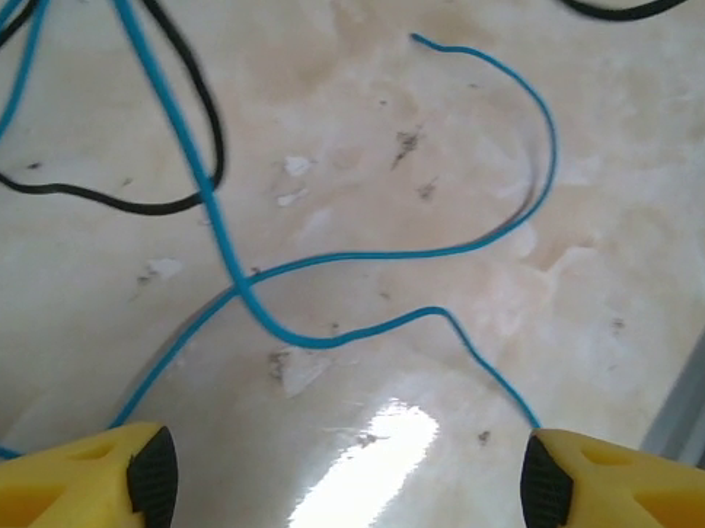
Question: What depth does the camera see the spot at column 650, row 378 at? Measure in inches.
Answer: 8.1 in

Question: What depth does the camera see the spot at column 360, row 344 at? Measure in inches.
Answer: 6.3 in

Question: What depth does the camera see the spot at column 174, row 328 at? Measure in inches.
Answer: 5.5 in

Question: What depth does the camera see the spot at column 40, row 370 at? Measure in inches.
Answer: 4.9 in

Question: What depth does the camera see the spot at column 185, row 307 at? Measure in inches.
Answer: 5.5 in

